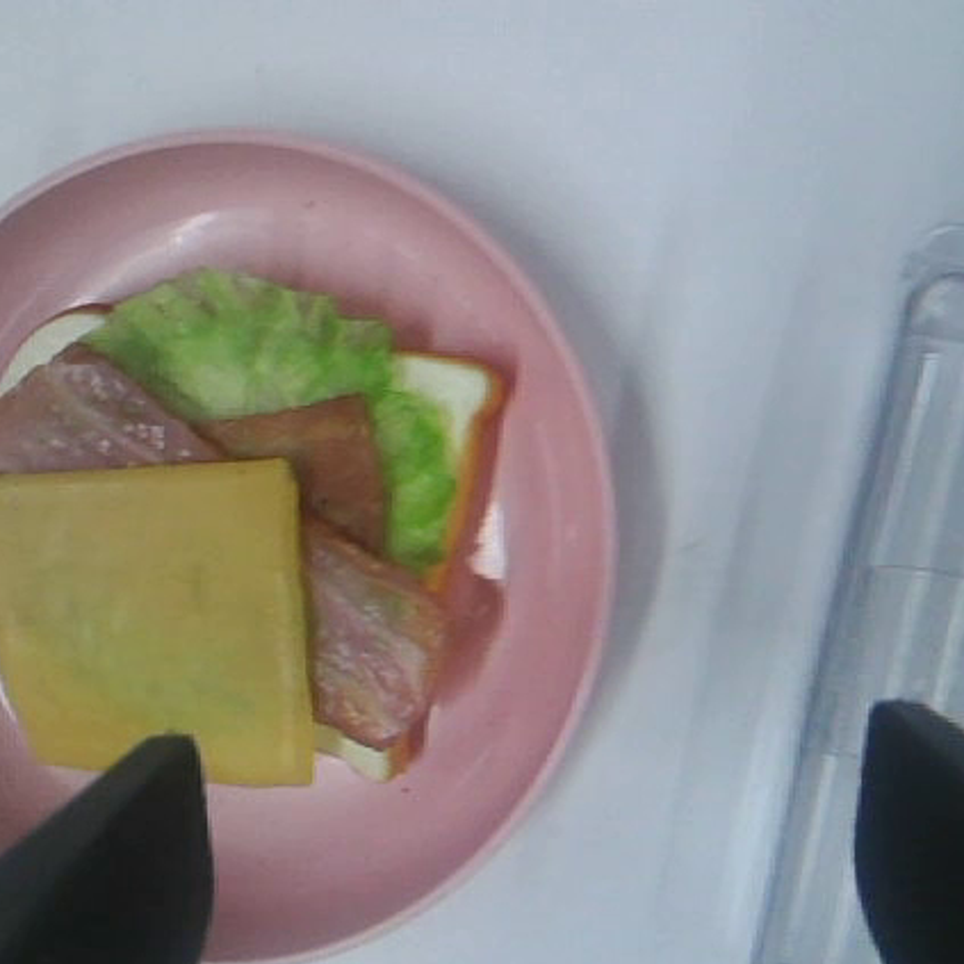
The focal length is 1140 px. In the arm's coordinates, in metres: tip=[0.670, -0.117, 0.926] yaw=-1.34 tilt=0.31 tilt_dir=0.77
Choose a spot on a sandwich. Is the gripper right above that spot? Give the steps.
Sandwich: at (194, 598)
Where the gripper would land: (600, 576)
Gap right in the image ~ -0.101 m
Gap up in the image ~ -0.009 m
Image right, in the arm's axes = (cos(yaw), sin(yaw)) = (cos(-1.34), sin(-1.34)) = (0.229, -0.973)
Image up, in the arm's axes = (-sin(yaw), cos(yaw)) = (0.973, 0.229)
Move = gap right * image right + gap up * image up = -0.101 * (0.229, -0.973) + (-0.009) * (0.973, 0.229) = (-0.032, 0.096) m
New position = tip + move = (0.670, -0.117) + (-0.032, 0.096) = (0.638, -0.021) m
Length of the move = sqrt((-0.032)**2 + 0.096**2) = 0.101 m
Lined up (within 0.02 m)? 0.101 >= 0.02, so no
